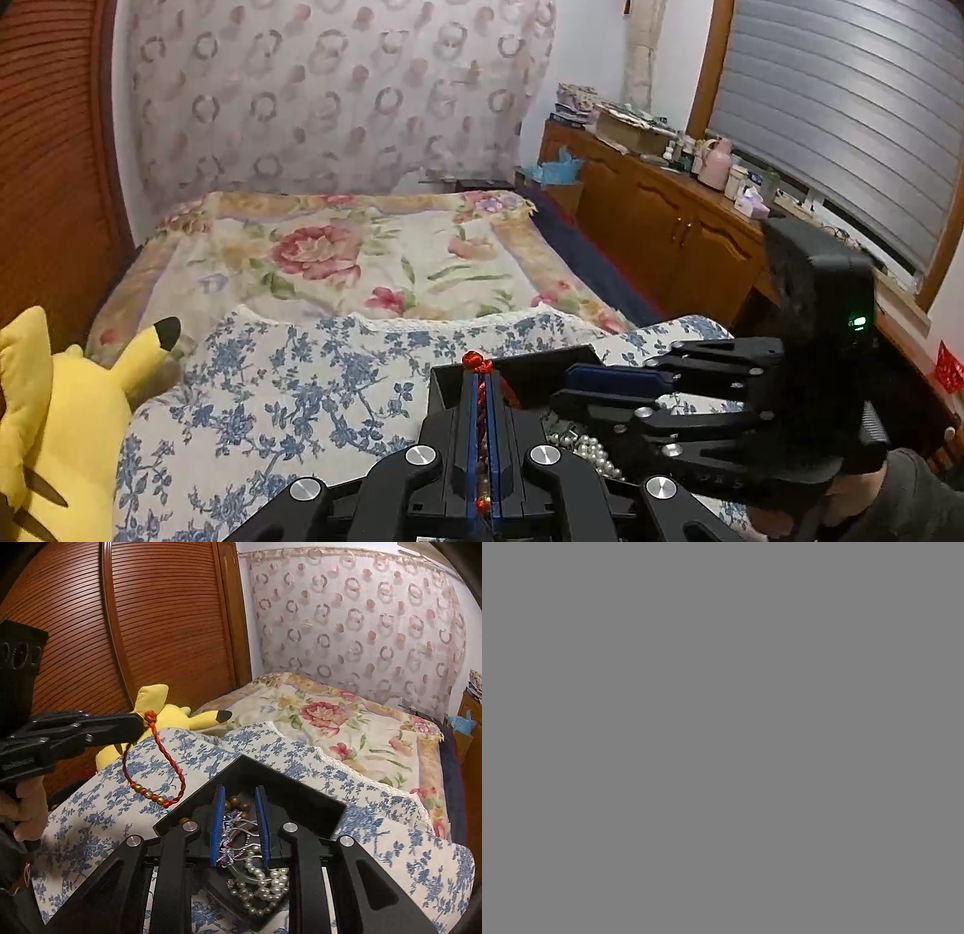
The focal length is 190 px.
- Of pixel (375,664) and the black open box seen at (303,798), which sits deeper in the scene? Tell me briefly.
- That's pixel (375,664).
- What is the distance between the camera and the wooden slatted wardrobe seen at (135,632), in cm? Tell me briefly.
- That's 62.1 centimetres.
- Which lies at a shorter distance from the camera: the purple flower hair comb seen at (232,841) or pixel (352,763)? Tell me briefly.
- The purple flower hair comb seen at (232,841) is the nearer one.
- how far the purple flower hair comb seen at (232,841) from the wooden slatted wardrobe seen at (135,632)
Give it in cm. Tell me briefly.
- Somewhere around 88.3 centimetres.
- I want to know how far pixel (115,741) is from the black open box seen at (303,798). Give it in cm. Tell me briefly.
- That's roughly 16.8 centimetres.
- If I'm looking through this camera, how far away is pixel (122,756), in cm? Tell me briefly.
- I'd estimate 33.8 centimetres.
